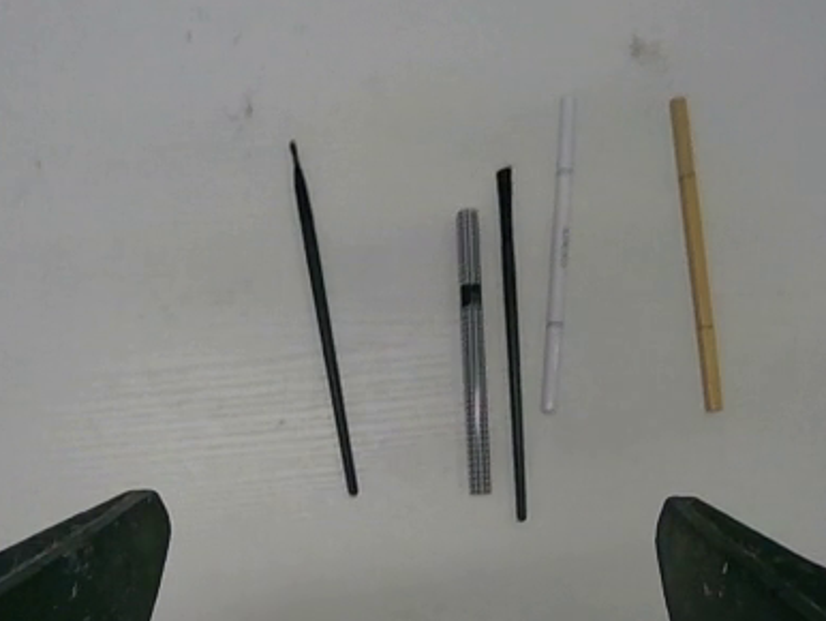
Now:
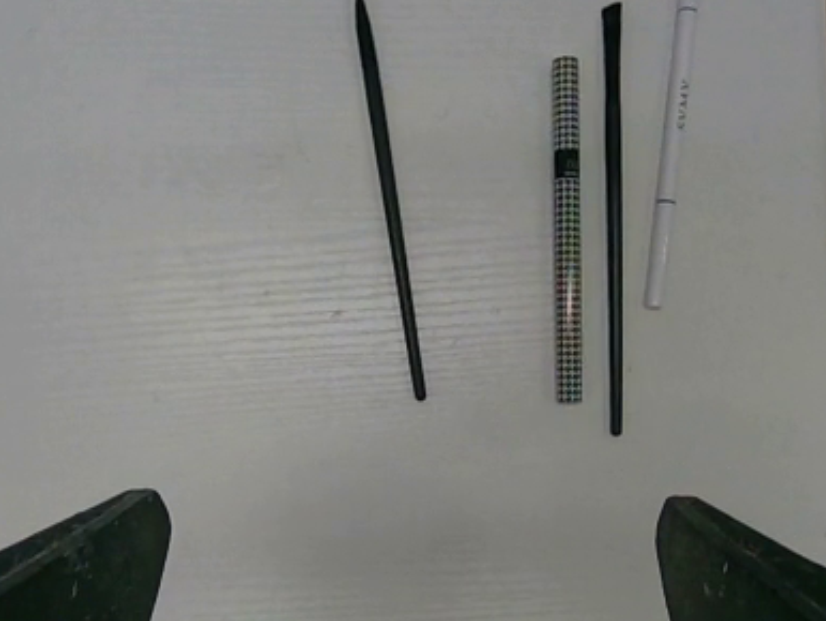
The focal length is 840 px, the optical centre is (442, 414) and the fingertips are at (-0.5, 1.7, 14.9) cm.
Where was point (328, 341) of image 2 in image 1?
[272, 447]
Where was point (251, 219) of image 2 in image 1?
[206, 345]
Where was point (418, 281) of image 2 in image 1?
[349, 394]
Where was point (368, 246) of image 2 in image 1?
[306, 366]
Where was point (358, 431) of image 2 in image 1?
[298, 524]
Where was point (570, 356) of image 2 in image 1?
[480, 454]
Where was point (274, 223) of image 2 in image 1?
[226, 349]
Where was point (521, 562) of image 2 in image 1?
out of view
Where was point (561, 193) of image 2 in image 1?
[467, 319]
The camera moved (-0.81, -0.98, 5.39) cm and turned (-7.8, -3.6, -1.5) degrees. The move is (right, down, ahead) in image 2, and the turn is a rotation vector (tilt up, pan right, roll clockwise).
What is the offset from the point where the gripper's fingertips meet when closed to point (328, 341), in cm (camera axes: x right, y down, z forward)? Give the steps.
Same point in image 1: (272, 447)
Lens distortion: small
With the camera's turn undone = (272, 447) rotated by (7.8, 3.6, 1.5) degrees = (326, 329)
Parallax in y = 329 − 341 = -12 px
Pixels from centre = 329 − 414 = -85 px
Depth = (focal length × move down − pixels from centre × move ahead) ÷ parallax = (840 × (-0.98) − (-85) × 5.39) ÷ (-12) = (-823.2 − (-458.15)) ÷ (-12) = -365.05 ÷ (-12) = 30.4 cm
Right of the camera = (x − centre x) × depth ÷ focal length = (328 − 442) × 30.4 ÷ 840 = -4.1 cm
Down from the camera = (y − centre y) × depth ÷ focal length = (341 − 414) × 30.4 ÷ 840 = -2.6 cm
Offset = (right, down, depth) − fingertips = (-4.1, -2.6, 30.4) − (-0.5, 1.7, 14.9) = (-3.6, -4.3, 15.5) cm
Between the fingers? no
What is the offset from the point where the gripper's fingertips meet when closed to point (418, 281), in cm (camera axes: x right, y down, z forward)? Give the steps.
Same point in image 1: (349, 394)
Lens distortion: small
With the camera's turn undone = (349, 394) rotated by (7.8, 3.6, 1.5) degrees = (403, 277)
Parallax in x = 403 − 418 = -15 px
Pixels from centre = 403 − 442 = -39 px
Depth = (focal length × move right − pixels from centre × move ahead) ÷ parallax = (840 × (-0.81) − (-39) × 5.39) ÷ (-15) = (-680.4 − (-210.21)) ÷ (-15) = -470.19 ÷ (-15) = 31.3 cm
Right of the camera = (x − centre x) × depth ÷ focal length = (418 − 442) × 31.3 ÷ 840 = -0.9 cm
Down from the camera = (y − centre y) × depth ÷ focal length = (281 − 414) × 31.3 ÷ 840 = -5.0 cm
Offset = (right, down, depth) − fingertips = (-0.9, -5.0, 31.3) − (-0.5, 1.7, 14.9) = (-0.4, -6.7, 16.4) cm
Between the fingers? no
